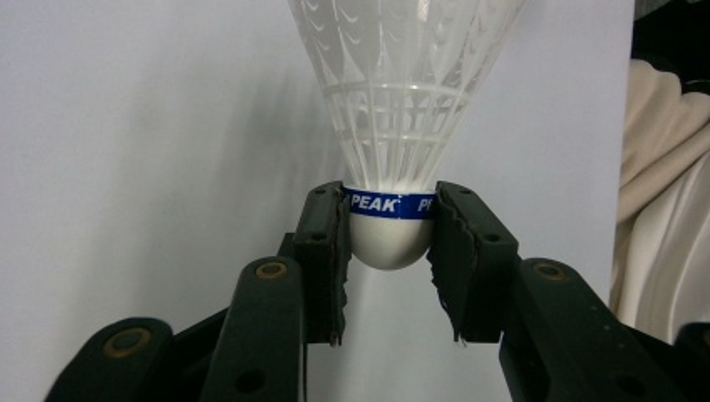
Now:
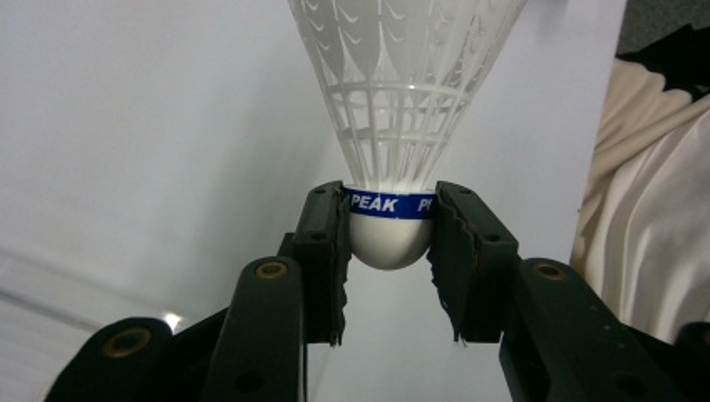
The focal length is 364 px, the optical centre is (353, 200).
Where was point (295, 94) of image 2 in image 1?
[100, 189]
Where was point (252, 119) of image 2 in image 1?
[19, 247]
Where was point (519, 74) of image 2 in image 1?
[486, 109]
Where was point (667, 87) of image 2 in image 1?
[684, 91]
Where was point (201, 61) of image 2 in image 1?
out of view
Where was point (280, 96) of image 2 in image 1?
[72, 195]
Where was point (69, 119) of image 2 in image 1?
out of view
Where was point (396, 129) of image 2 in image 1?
moved
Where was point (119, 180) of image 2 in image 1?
out of view
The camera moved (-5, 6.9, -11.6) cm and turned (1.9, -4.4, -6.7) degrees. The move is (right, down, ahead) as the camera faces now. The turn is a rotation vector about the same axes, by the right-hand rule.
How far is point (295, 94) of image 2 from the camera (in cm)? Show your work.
Same point in image 1: (100, 189)
Lens distortion: small
With the camera's turn undone = (100, 189) rotated by (-1.9, 4.4, 6.7) degrees = (142, 175)
Parallax in x = 142 - 295 = -153 px
Pixels from centre = 142 - 353 = -211 px
Depth = (focal length * move right - pixels from centre * move ahead) / parallax = (364 * (-5) - (-211) * (-11.6)) / (-153) = (-1820 - 2447.6) / (-153) = -4267.6 / (-153) = 27.9 cm
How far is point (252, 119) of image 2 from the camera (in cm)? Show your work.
Same point in image 1: (19, 247)
Lens distortion: small
With the camera's turn undone = (19, 247) rotated by (-1.9, 4.4, 6.7) degrees = (63, 220)
Parallax in x = 63 - 252 = -189 px
Pixels from centre = 63 - 353 = -290 px
Depth = (focal length * move right - pixels from centre * move ahead) / parallax = (364 * (-5) - (-290) * (-11.6)) / (-189) = (-1820 - 3364) / (-189) = -5184 / (-189) = 27.4 cm
